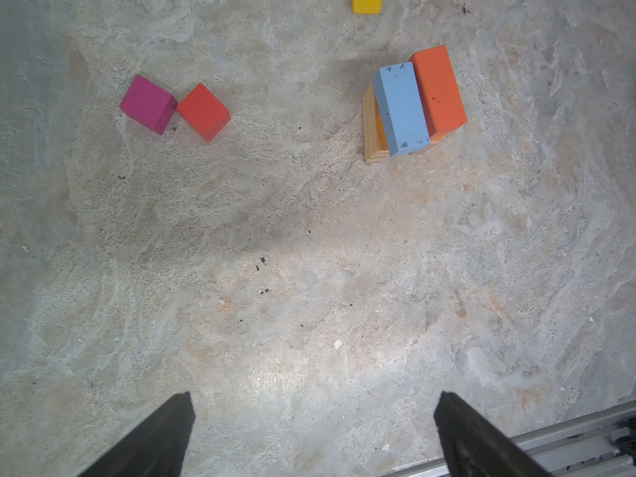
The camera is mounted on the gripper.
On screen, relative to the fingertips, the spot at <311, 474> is lower.
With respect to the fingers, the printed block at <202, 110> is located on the left.
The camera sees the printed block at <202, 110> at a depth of 8.7 inches.
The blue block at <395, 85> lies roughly 8.5 inches from the fingertips.
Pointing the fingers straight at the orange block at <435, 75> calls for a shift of 3.9 inches right and 4.4 inches up.
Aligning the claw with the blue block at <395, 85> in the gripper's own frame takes 2.6 inches right and 4.1 inches up.
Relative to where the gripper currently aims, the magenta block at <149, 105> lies 5.1 inches left and 3.6 inches up.
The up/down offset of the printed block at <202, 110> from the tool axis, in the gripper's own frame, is 3.5 inches up.
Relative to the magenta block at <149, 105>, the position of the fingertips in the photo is lower.
